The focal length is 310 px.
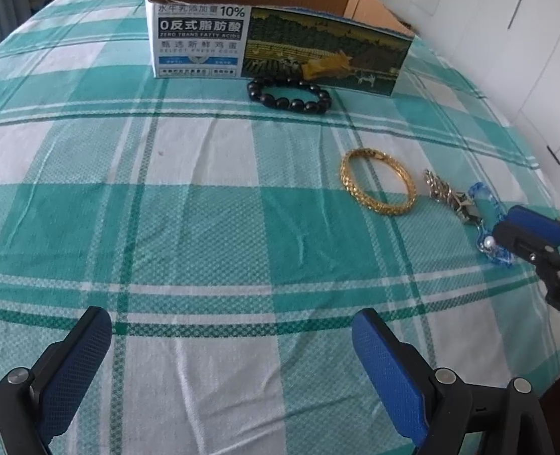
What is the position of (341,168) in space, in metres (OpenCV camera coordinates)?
(0.048, -0.045, 0.234)

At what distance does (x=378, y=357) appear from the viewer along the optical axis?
94mm

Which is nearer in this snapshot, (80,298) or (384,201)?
(80,298)

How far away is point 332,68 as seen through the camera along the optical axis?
0.29 m

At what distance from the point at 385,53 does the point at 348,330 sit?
0.28 meters

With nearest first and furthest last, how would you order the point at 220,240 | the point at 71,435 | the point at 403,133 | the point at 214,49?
the point at 71,435, the point at 220,240, the point at 214,49, the point at 403,133

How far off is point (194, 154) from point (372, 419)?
20.2 cm

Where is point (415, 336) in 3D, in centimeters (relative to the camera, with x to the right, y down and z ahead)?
(8.5, 6.5, 16.9)

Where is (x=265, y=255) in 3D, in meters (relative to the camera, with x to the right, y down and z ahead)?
(-0.008, 0.016, 0.177)

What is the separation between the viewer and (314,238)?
0.633ft

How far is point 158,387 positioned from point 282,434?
0.06 m

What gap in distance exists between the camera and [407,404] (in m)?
0.07

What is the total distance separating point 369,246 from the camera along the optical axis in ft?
0.65

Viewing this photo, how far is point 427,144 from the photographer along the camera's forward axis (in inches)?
11.80

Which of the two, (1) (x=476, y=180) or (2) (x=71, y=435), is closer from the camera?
(2) (x=71, y=435)

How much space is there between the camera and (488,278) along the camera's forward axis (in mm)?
213

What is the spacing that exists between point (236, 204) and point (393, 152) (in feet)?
0.54

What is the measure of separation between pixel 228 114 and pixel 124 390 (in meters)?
0.22

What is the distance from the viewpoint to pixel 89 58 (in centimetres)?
26.7

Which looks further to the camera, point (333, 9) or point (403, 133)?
point (333, 9)

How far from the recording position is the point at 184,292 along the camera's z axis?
0.500 feet

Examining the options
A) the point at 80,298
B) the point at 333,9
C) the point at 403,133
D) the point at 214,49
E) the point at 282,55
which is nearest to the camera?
the point at 80,298
